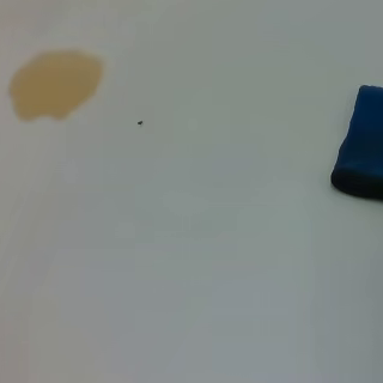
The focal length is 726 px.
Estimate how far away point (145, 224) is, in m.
0.548
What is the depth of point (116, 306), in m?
0.512
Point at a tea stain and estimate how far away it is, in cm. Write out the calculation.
Pixel: (54, 83)
Edges: (9, 86), (98, 83)
Apparent span = √((98 - 9)² + (86 - 83)²) = 89 px
Real span ≈ 7.4 cm
Depth = focal length × real span / apparent span = 726 × 7.4 / 89 = 60.4 cm
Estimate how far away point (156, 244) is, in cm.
53.8
